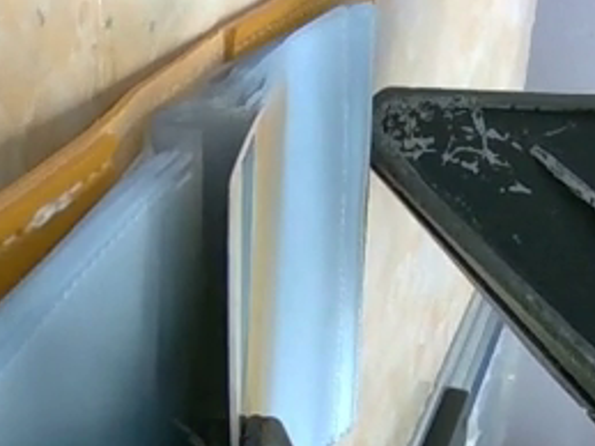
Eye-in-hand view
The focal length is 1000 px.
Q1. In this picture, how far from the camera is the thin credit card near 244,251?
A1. 14.2 cm

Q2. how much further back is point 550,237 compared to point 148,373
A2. 8.0 cm

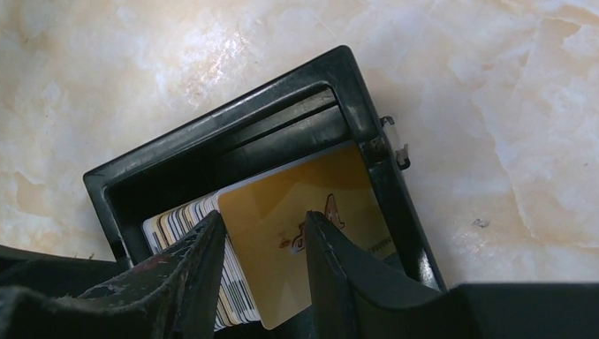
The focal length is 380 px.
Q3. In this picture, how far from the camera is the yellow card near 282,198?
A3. 15.4 cm

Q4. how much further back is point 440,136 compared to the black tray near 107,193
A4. 3.9 cm

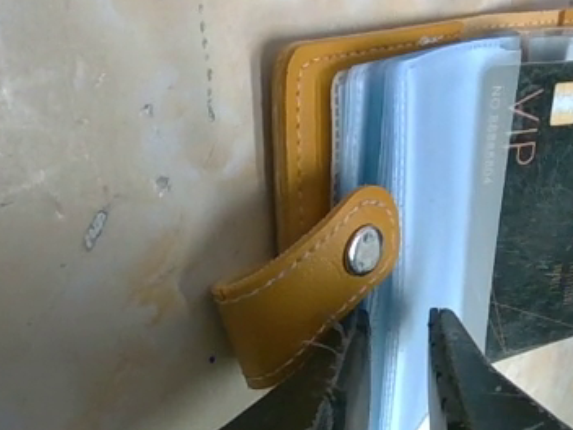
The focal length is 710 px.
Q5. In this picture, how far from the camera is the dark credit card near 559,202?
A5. 18.2 cm

